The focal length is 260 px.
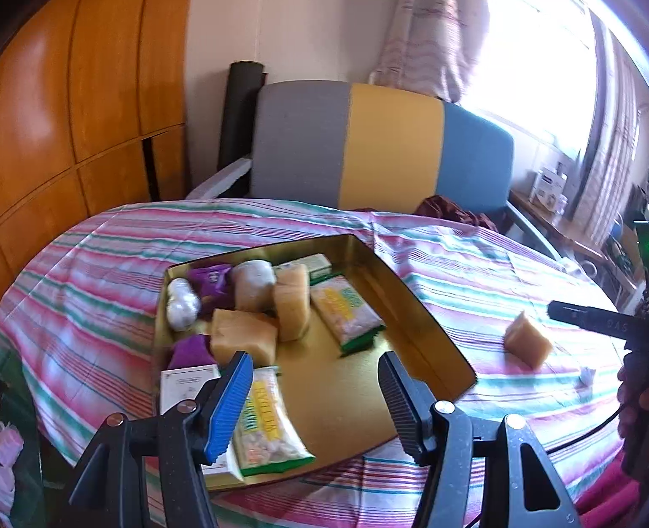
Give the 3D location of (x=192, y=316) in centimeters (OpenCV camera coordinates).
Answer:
(-15.3, 5.9, 26.9)

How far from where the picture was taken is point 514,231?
123.2cm

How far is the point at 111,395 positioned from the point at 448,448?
316mm

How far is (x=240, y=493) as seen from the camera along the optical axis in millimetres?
142

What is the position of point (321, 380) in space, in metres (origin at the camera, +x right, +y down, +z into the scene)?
(-0.002, 0.119, 0.248)

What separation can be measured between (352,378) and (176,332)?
0.698ft

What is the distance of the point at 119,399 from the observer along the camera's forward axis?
18.6 centimetres

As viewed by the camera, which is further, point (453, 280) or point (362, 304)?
point (453, 280)

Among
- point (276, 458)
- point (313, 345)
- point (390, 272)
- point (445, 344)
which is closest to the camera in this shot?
point (276, 458)

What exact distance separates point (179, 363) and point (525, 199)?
1568mm

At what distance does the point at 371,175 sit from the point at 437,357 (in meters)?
0.857

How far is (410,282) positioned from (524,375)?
233mm

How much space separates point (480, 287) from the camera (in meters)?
0.407

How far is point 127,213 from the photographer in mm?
541

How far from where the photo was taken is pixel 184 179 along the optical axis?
1.248 metres

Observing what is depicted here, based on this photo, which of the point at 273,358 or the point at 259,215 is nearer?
the point at 273,358

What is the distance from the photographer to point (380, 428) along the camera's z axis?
0.206 m

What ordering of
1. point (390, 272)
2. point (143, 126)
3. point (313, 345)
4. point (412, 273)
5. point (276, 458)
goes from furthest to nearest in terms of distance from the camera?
point (143, 126) > point (412, 273) > point (390, 272) > point (313, 345) > point (276, 458)

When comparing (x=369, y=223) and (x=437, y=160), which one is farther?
(x=437, y=160)

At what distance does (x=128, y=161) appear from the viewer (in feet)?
2.621

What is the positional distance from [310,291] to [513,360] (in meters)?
0.307

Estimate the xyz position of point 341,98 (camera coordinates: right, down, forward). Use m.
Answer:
(0.072, -0.661, 0.884)

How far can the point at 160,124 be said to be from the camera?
939 mm
